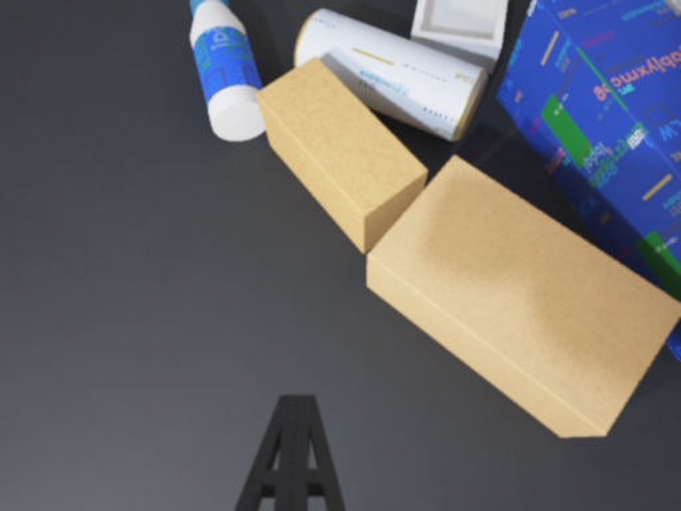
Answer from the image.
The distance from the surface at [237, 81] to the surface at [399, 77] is 11.4 cm.
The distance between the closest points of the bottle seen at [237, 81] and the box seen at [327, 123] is 0.9 cm.
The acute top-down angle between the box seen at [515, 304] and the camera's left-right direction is 40°.
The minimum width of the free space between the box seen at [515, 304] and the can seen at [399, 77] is 3.8 cm.
